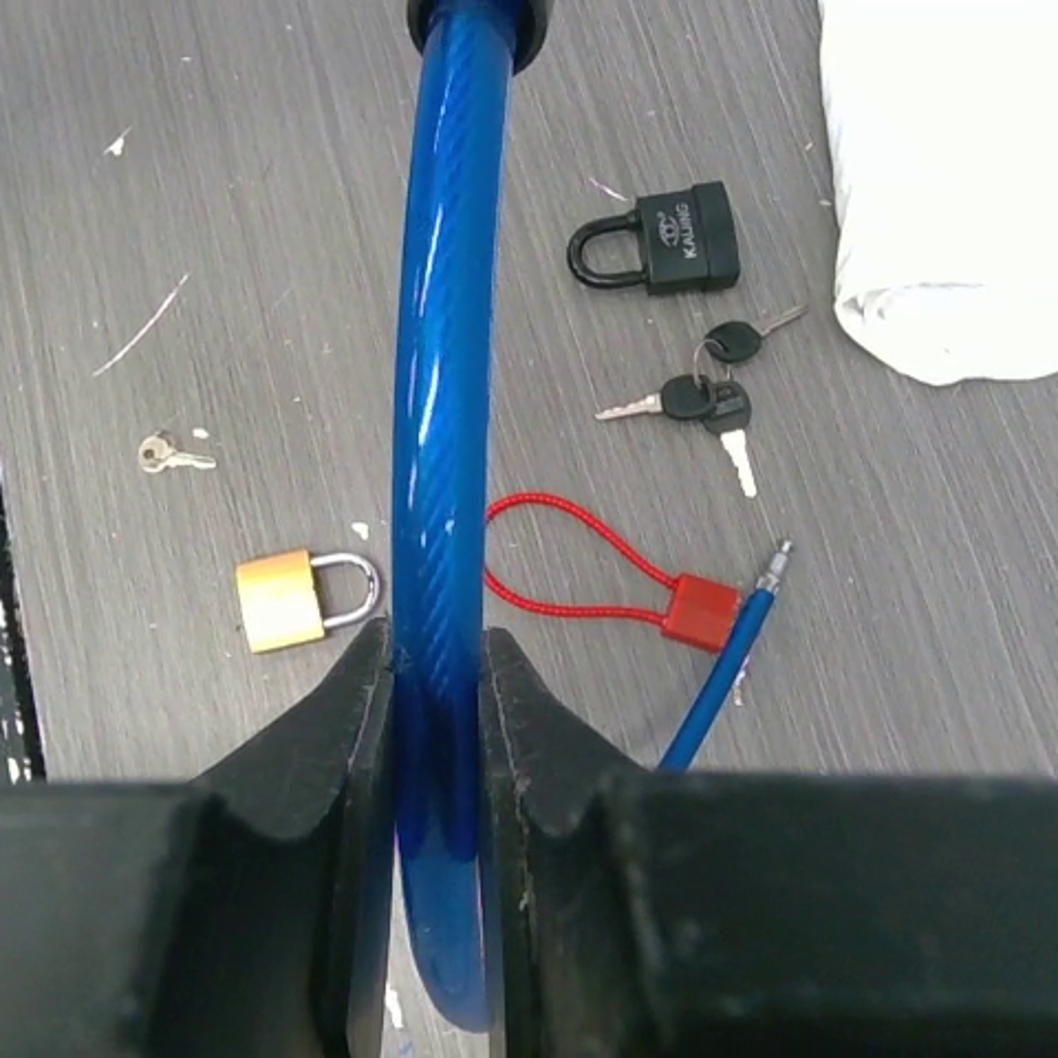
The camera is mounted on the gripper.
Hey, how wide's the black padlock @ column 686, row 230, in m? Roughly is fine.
0.05 m

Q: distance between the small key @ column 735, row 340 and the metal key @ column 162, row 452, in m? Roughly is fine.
0.32 m

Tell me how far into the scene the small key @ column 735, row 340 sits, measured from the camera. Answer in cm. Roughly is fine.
47 cm

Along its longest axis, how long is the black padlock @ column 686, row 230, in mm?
88 mm

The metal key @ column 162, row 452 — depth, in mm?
479 mm

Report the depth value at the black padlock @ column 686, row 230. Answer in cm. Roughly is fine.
46 cm

